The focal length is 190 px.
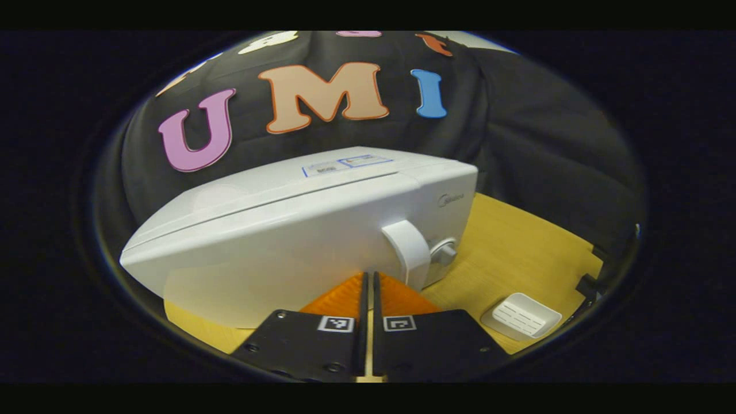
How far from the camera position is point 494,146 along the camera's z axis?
58.4 centimetres

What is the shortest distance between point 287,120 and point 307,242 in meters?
0.454

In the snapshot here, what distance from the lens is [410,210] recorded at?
0.450 feet

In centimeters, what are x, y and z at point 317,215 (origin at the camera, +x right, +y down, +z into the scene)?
(-3.0, 0.3, 10.5)

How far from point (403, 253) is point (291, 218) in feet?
0.256

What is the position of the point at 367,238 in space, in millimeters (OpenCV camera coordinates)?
(-1, 23, 130)

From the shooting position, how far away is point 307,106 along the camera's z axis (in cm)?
40.8

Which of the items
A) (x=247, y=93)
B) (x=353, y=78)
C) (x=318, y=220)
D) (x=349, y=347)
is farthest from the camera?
(x=353, y=78)

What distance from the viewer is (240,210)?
0.110 meters

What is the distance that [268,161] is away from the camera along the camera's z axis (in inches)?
17.31

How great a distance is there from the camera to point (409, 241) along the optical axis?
0.414 ft

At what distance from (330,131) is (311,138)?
0.196ft

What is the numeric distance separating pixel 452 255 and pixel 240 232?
0.188 m

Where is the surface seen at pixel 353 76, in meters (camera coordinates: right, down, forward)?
(-0.042, -0.441, 0.399)

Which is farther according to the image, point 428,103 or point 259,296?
point 428,103

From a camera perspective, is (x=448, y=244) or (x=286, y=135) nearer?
(x=448, y=244)

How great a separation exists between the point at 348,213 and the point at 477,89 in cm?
80.7

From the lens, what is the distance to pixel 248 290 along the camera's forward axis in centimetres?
10.9

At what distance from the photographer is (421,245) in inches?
5.01

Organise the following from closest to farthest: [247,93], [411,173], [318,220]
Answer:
[318,220] < [411,173] < [247,93]

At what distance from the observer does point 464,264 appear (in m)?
0.293

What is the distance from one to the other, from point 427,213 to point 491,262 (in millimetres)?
257
